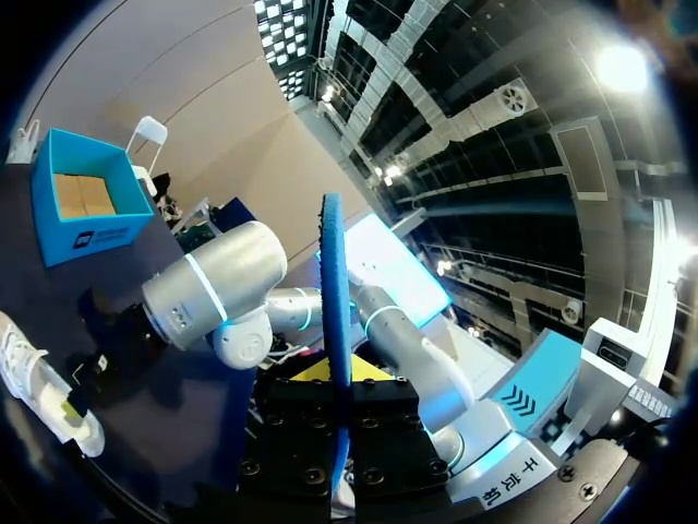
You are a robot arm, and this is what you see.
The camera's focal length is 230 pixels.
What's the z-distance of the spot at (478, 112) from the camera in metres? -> 3.27
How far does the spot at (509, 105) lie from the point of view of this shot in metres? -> 2.55
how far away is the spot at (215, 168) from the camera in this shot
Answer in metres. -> 2.07
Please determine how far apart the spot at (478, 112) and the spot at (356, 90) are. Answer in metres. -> 4.13
